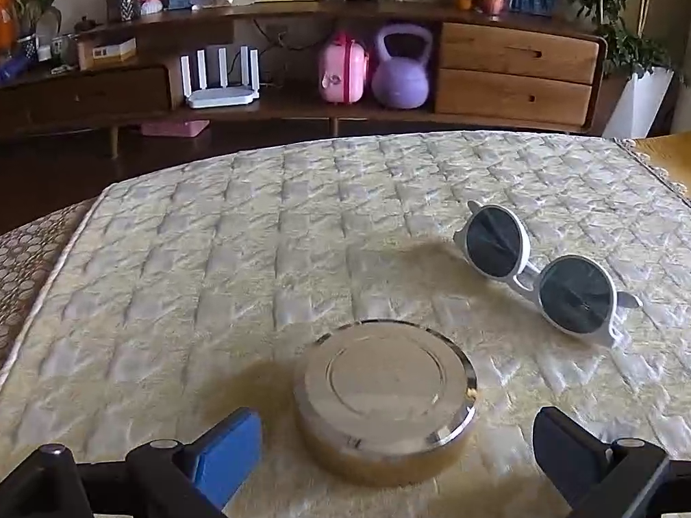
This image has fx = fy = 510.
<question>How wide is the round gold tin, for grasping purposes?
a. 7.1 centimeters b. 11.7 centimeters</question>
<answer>a</answer>
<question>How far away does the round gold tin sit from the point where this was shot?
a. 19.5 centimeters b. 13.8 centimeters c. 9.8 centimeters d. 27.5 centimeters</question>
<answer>a</answer>
